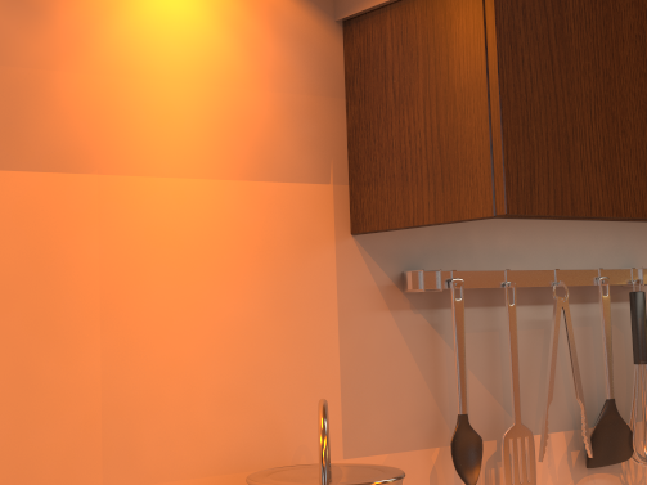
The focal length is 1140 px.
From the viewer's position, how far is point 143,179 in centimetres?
142

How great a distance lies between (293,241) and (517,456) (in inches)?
18.8

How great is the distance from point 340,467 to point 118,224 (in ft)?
1.33

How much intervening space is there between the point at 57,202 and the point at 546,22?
2.10ft

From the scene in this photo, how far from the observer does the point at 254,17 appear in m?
1.53

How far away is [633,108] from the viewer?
1504 millimetres

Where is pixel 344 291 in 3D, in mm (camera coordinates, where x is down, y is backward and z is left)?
(67, -1587, -28)

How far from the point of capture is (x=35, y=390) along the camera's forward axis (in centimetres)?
132

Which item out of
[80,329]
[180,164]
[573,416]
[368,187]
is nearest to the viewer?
[80,329]

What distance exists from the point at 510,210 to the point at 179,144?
0.42 metres

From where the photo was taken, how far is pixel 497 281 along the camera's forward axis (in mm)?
1705

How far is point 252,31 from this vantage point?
1529 mm

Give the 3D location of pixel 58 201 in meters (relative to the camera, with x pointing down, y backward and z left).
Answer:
(-0.05, -1.35, 0.32)

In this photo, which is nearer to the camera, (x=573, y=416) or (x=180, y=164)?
(x=180, y=164)

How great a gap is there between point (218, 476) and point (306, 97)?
0.52 metres

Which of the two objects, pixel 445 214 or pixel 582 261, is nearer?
pixel 445 214

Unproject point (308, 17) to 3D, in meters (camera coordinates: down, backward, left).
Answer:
(-0.32, -1.58, 0.02)

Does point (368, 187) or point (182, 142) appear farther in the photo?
point (368, 187)

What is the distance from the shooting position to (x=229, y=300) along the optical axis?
1479 mm

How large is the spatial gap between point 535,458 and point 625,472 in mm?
210

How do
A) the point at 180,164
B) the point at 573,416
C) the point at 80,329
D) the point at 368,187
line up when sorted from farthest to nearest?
the point at 573,416, the point at 368,187, the point at 180,164, the point at 80,329

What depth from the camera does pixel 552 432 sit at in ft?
5.92

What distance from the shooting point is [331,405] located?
156cm
